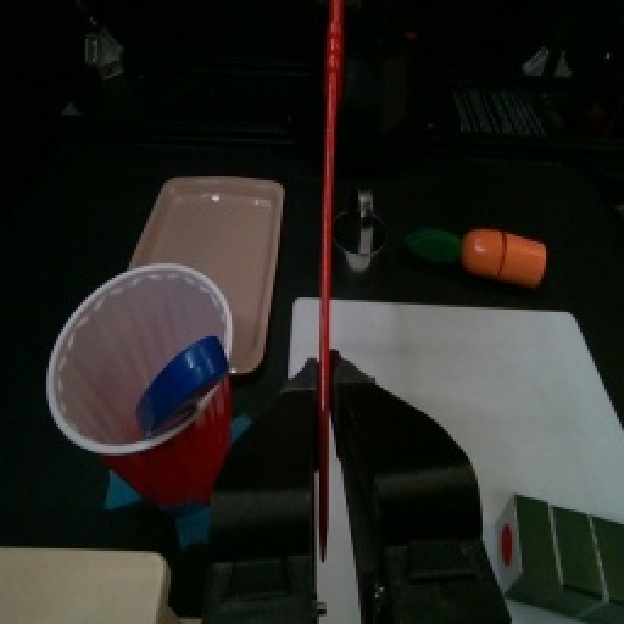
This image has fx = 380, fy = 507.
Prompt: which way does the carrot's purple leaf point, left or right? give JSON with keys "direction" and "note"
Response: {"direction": "left", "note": "the leaf is green, not purple"}

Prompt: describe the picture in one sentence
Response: A black gripper holds a thin red object above a dark table with a red cup, a pinkish tray, a white board, a toy carrot, a small metal cup and a green block-like item.

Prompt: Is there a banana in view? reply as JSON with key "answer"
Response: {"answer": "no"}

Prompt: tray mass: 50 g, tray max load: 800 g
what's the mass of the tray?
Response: 50 g

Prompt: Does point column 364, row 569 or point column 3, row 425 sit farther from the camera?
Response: point column 3, row 425

